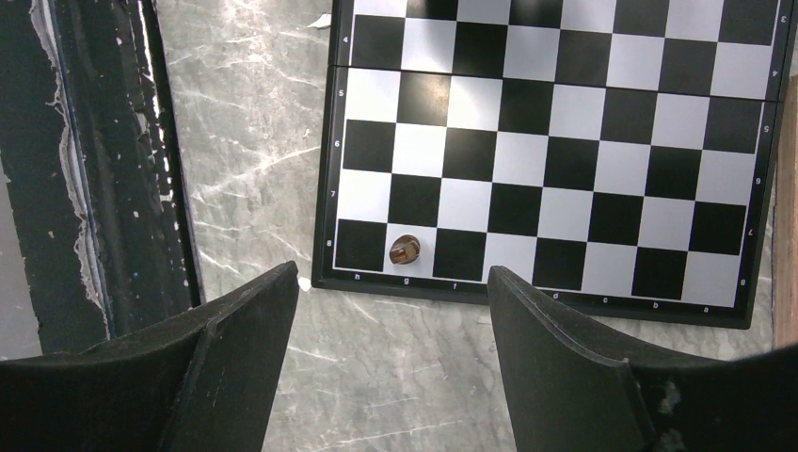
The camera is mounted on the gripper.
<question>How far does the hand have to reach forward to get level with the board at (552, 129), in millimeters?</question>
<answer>125 mm</answer>
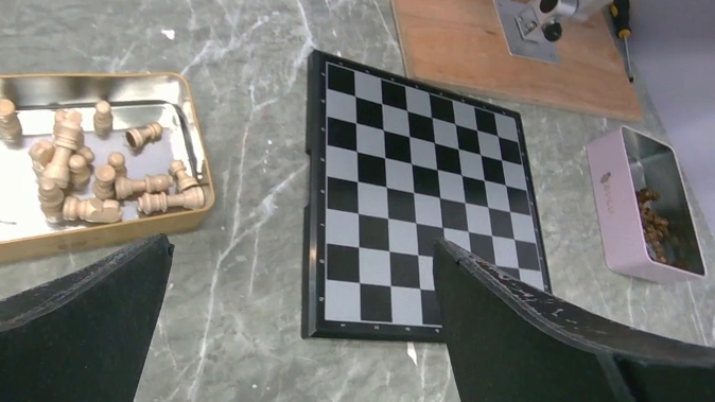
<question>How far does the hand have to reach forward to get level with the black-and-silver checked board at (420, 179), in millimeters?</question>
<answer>224 mm</answer>
